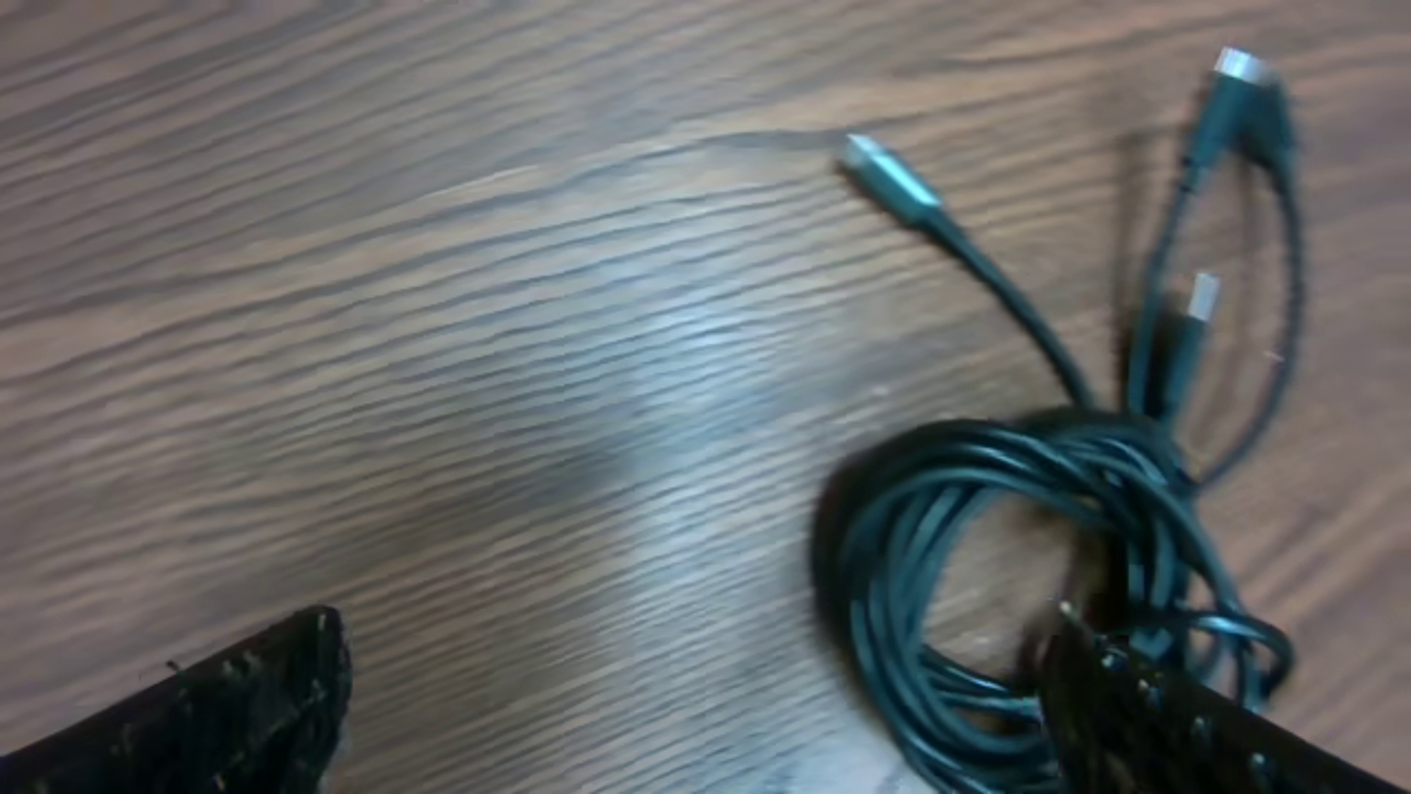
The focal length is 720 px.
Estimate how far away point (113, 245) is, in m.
0.164
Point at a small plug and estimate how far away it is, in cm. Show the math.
Location: (878, 168)
Endpoints: (846, 142), (926, 215)
Span in pixels = sqrt((926 - 846)^2 + (215 - 142)^2) = 108 px
Physical span ≈ 2.9 cm
Distance = focal length * physical span / span in pixels = 720 * 2.9 / 108 = 19.3 cm
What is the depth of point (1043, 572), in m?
0.197
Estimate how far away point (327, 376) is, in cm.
16.9
